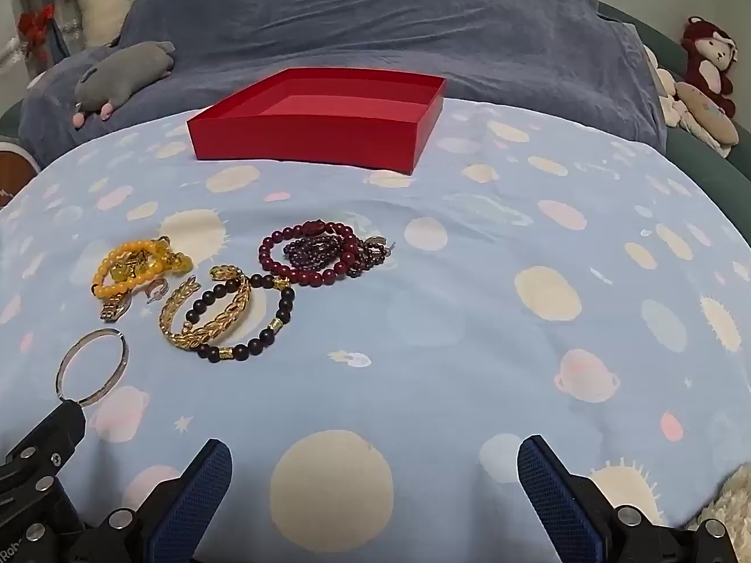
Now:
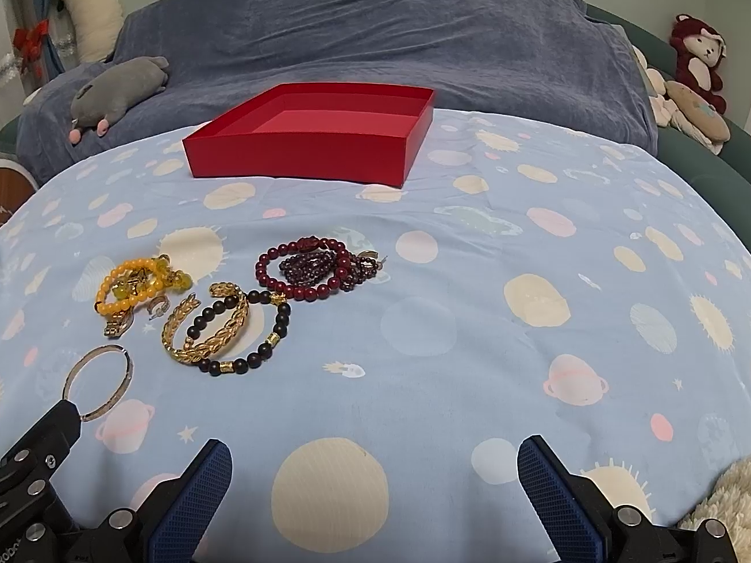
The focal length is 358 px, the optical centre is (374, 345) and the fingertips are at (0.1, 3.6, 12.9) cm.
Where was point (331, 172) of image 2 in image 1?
[339, 157]
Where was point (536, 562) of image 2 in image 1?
out of view
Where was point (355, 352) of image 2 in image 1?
[360, 340]
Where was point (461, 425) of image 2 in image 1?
[468, 420]
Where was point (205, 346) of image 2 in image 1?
[204, 331]
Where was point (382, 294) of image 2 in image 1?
[389, 281]
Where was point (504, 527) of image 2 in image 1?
[510, 527]
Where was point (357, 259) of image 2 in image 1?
[364, 245]
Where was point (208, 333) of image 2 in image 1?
[207, 318]
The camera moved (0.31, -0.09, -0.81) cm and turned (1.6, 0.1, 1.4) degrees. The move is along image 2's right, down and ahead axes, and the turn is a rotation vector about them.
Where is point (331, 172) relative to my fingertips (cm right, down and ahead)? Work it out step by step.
In image 1: (339, 157)
Lens distortion: too large to triangulate
Depth ~ 30.3 cm
Right of the camera ~ -4.0 cm
Down from the camera ~ -16.1 cm
From the fingertips = (right, down, depth) - fingertips = (-4.0, -16.1, 30.3) - (0.1, 3.6, 12.9) = (-4.1, -19.7, 17.4) cm
Between the fingers? no
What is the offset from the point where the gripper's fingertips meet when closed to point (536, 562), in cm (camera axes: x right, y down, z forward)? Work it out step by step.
In image 1: out of view, so can't triangulate
Depth ~ 12.5 cm
Right of the camera ~ 7.2 cm
Down from the camera ~ 9.6 cm
From the fingertips = (right, down, depth) - fingertips = (7.2, 9.6, 12.5) - (0.1, 3.6, 12.9) = (7.1, 6.0, -0.4) cm
Between the fingers? no
